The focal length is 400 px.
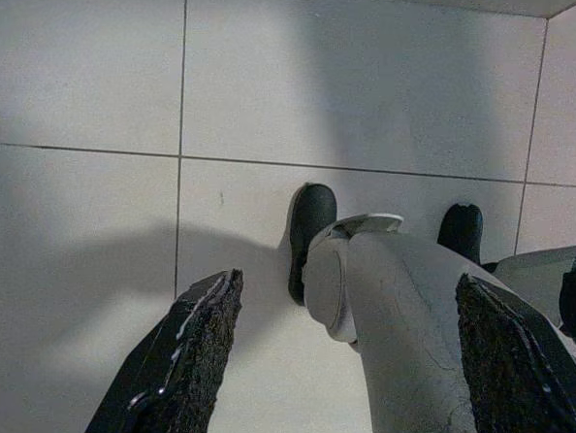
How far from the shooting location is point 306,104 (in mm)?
613

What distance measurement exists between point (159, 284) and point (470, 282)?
0.582 m

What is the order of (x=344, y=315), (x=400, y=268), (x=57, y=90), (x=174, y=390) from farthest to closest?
(x=57, y=90) > (x=344, y=315) > (x=400, y=268) > (x=174, y=390)

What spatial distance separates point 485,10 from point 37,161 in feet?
2.379

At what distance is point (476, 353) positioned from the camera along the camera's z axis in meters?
0.096

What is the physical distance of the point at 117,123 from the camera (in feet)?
1.927

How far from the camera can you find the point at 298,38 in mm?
600

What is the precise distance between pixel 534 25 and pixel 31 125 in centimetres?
80.2

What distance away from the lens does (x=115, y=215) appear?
601mm

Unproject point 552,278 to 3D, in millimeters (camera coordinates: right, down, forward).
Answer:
(260, 61, 383)

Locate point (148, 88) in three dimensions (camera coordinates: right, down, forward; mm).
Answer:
(-205, -189, 588)

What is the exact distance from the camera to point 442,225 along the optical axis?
661mm

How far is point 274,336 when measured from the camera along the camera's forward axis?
652 mm

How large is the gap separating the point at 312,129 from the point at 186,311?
55.6 cm

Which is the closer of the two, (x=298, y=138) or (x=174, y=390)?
(x=174, y=390)

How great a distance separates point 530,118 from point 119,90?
666 mm

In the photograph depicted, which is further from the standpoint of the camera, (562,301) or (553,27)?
(553,27)

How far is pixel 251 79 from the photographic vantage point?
0.600 meters

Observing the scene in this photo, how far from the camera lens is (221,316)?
0.336ft

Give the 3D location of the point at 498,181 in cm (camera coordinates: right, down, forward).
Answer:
(36.3, -6.0, 67.1)

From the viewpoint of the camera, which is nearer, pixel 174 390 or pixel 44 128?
pixel 174 390

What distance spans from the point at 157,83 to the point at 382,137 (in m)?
0.356

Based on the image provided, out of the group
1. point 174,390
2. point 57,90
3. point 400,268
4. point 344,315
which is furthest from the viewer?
point 57,90
